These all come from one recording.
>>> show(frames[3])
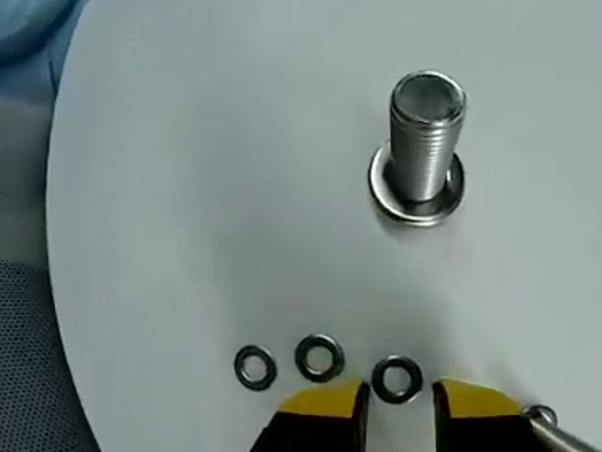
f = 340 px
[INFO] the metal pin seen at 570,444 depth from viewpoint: 6.3 centimetres
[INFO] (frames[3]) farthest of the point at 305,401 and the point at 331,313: the point at 331,313
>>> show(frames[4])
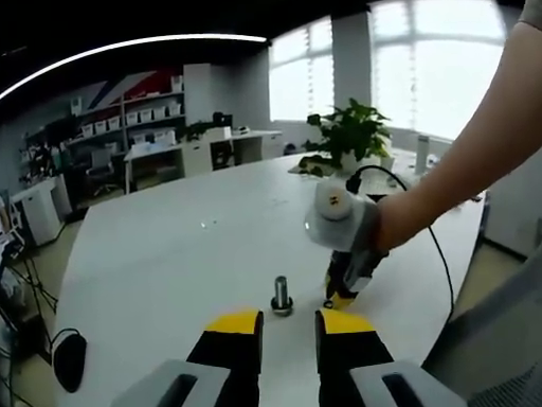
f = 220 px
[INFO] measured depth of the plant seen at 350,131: 94.5 centimetres
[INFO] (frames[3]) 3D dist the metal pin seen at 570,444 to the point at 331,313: 10.0 centimetres
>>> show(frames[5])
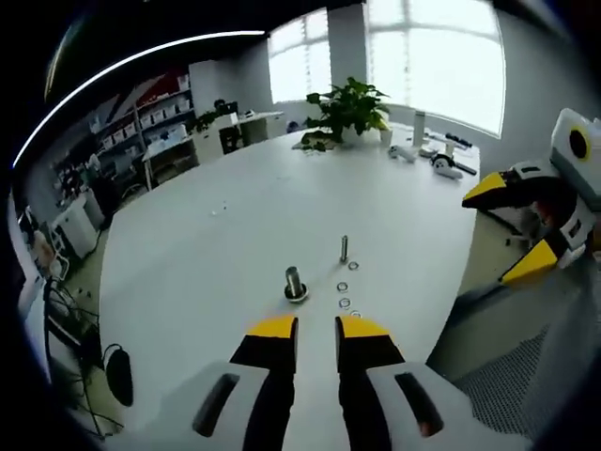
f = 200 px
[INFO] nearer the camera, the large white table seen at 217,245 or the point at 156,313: the point at 156,313
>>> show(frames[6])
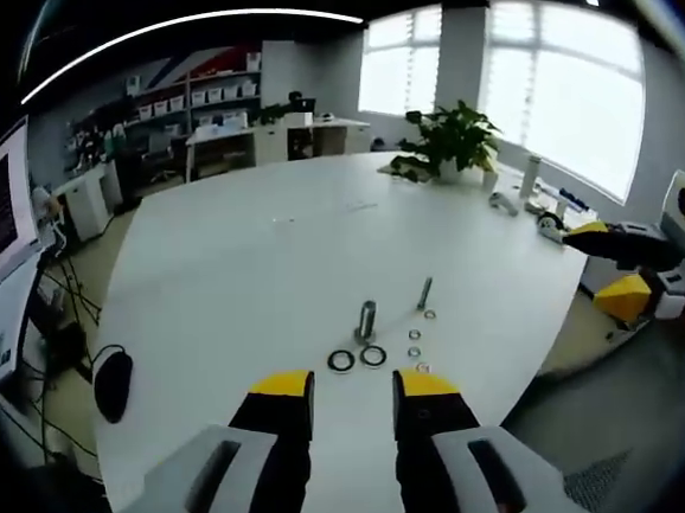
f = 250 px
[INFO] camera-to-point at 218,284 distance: 41.6 centimetres
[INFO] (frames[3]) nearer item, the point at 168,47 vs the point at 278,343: the point at 278,343
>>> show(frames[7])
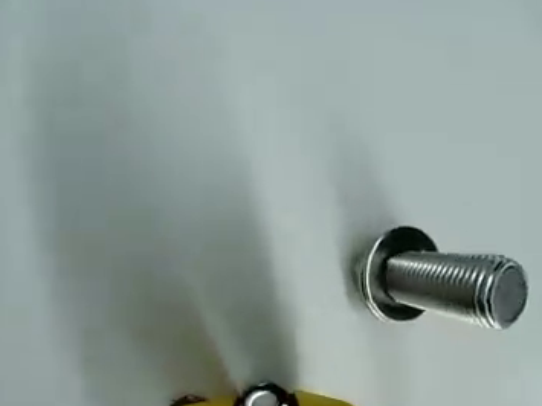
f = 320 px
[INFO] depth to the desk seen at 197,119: 12.0 centimetres
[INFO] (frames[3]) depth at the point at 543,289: 11.0 centimetres
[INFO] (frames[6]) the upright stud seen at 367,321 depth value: 30.9 centimetres
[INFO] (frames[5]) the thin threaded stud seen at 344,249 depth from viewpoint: 34.2 centimetres
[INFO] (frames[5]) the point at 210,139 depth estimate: 241.0 centimetres
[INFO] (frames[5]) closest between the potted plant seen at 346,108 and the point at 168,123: the potted plant seen at 346,108
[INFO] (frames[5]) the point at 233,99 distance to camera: 412.2 centimetres
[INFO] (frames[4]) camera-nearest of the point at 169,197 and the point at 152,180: the point at 169,197
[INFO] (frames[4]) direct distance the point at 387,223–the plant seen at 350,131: 82.5 centimetres
